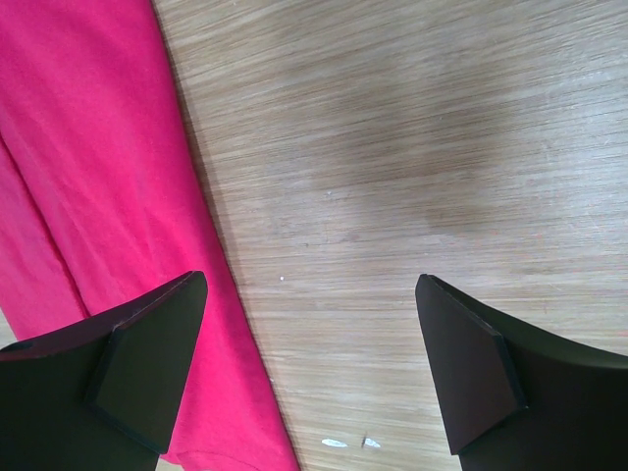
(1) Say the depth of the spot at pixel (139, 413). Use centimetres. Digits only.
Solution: 9.6
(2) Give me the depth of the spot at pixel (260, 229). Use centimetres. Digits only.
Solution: 20.4
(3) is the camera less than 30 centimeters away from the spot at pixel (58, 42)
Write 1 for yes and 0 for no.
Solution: 1
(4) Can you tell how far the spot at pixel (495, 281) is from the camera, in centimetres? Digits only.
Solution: 17.2
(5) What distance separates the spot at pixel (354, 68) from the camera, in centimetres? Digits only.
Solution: 15.5
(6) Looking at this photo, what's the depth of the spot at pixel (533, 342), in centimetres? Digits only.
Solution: 8.0
